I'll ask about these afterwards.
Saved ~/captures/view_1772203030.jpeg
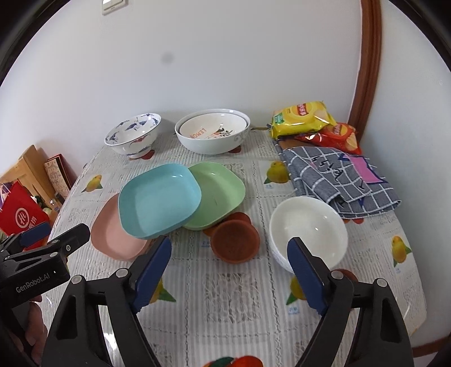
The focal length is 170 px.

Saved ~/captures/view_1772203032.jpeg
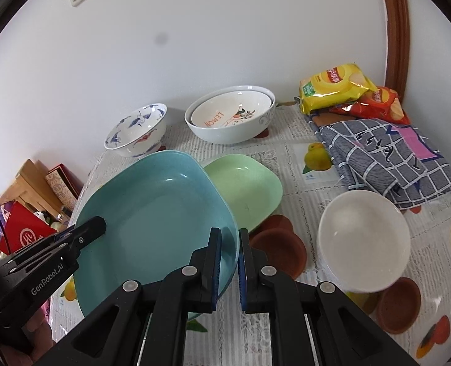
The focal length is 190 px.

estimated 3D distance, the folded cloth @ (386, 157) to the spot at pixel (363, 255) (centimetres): 17.7
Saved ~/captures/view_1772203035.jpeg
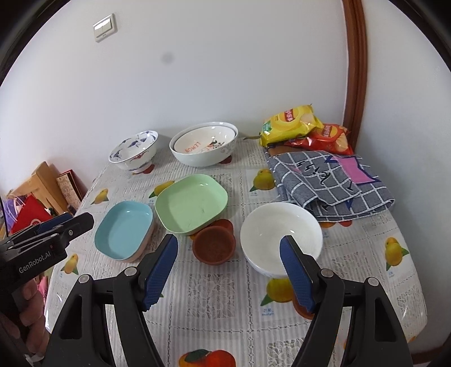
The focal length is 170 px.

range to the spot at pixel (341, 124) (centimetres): 53.6
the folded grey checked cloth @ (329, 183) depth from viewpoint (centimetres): 33.0
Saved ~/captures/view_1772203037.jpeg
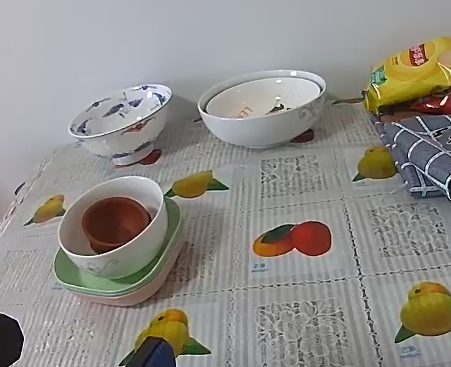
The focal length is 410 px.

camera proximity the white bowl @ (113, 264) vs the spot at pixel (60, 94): white bowl @ (113, 264)
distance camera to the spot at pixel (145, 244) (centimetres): 38.4
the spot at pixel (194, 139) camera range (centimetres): 67.4
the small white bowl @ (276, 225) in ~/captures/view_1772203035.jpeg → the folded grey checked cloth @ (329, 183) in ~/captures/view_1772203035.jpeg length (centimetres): 16.5
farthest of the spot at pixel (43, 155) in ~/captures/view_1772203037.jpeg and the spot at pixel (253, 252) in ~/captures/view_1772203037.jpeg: spot at pixel (43, 155) in ~/captures/view_1772203037.jpeg
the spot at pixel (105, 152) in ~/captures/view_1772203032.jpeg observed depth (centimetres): 53.3
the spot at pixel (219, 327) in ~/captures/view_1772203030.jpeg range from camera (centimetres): 18.2
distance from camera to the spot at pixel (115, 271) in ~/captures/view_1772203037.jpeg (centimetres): 38.3
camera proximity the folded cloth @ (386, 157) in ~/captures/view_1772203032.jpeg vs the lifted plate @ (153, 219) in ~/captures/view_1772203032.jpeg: lifted plate
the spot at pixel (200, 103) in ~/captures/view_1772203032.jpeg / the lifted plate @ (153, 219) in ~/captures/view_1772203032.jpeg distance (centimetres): 36.2
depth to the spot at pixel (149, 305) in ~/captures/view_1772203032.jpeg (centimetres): 5.9
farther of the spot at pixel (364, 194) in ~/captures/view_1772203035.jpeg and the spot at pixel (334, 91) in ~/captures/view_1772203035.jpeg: spot at pixel (334, 91) in ~/captures/view_1772203035.jpeg
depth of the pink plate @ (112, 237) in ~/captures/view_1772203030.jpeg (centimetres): 27.0
